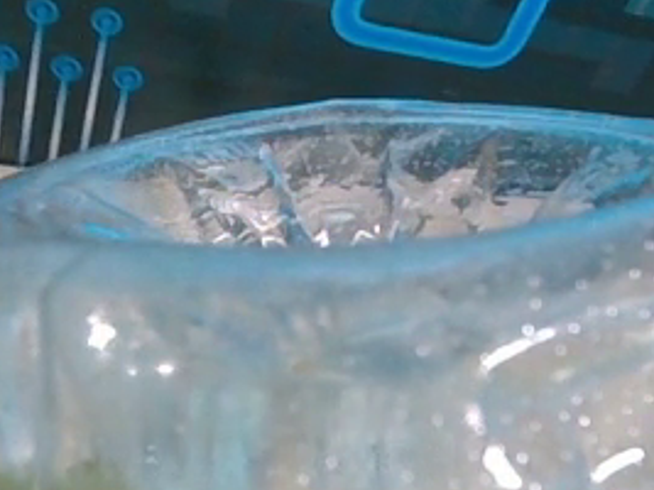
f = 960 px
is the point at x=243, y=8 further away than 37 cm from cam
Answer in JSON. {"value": true}
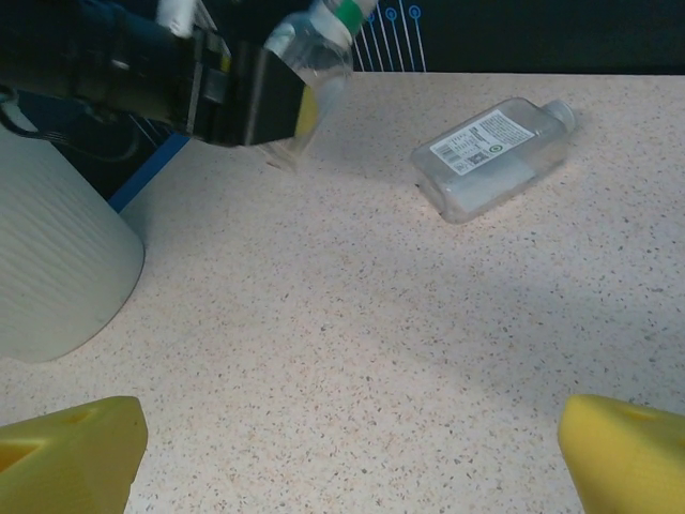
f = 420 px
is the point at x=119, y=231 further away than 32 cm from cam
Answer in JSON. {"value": true}
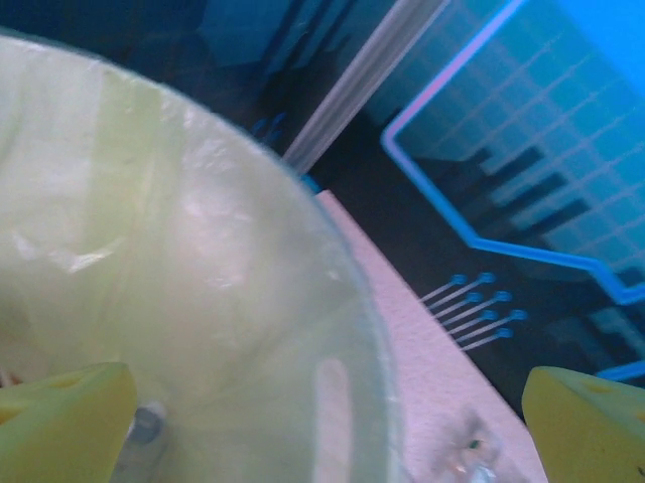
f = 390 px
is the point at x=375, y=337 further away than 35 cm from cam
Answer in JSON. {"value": false}
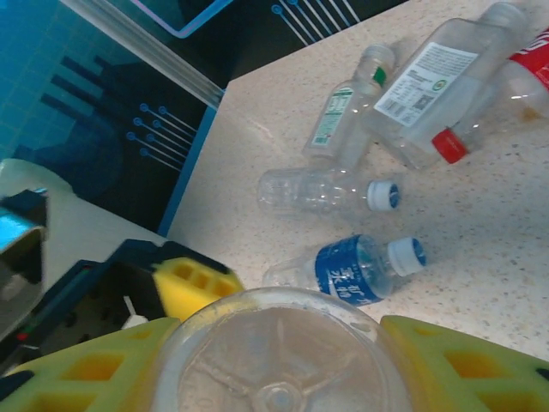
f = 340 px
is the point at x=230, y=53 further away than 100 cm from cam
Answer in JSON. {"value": false}
